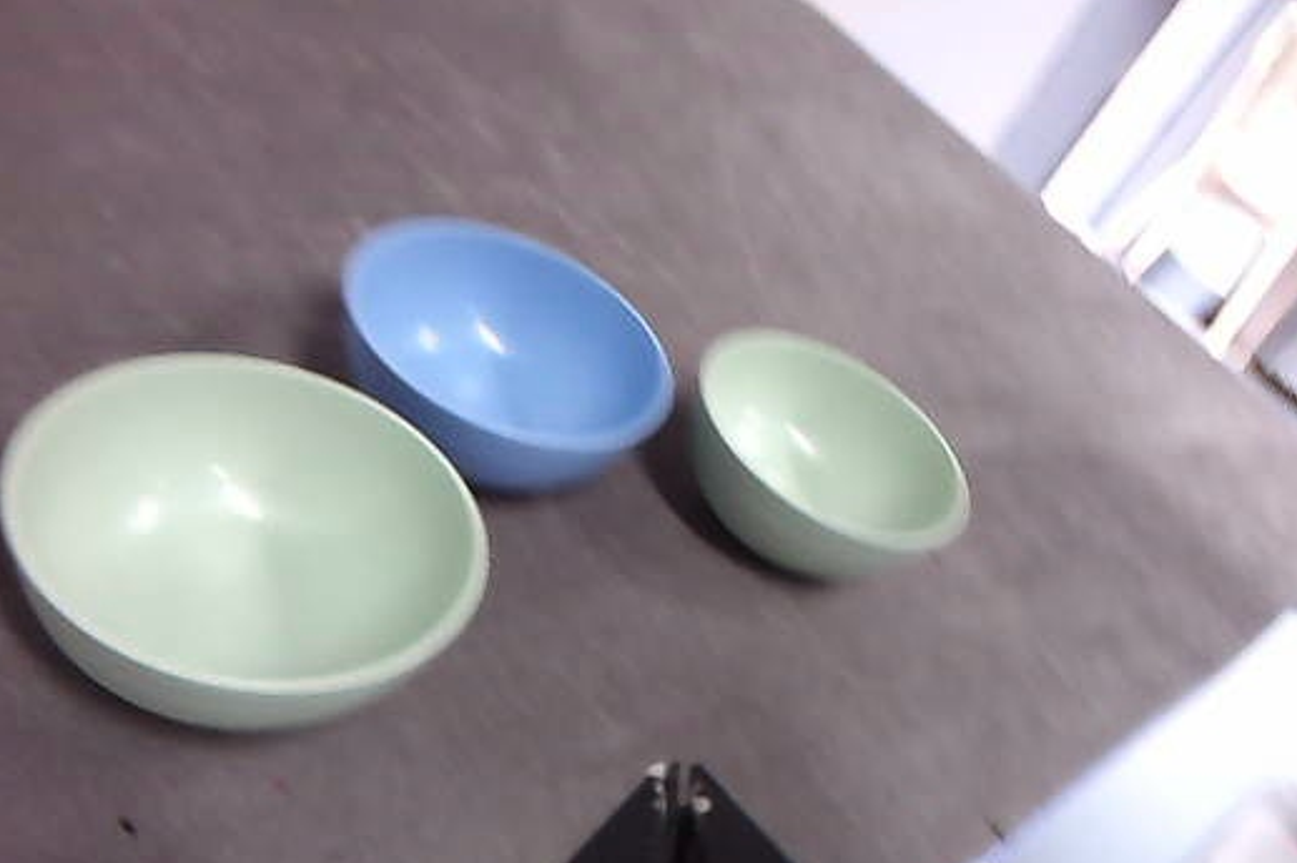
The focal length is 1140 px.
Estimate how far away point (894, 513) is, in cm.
55.4
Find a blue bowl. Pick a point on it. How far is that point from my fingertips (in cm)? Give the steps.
Where the fingertips would meet: at (677, 806), depth ~ 13.3 cm
Blue bowl: at (495, 342), depth ~ 52.4 cm
Ahead = object depth - fingertip depth = 52.4 - 13.3 = 39.1 cm
Right of the fingertips ~ -8.4 cm
Down from the fingertips ~ -13.5 cm
Total distance = sqrt(ahead**2 + right**2 + down**2) = sqrt(39.1**2 + (-8.4)**2 + (-13.5)**2) = 42.2 cm
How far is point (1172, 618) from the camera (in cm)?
64.8
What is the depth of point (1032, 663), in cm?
56.3
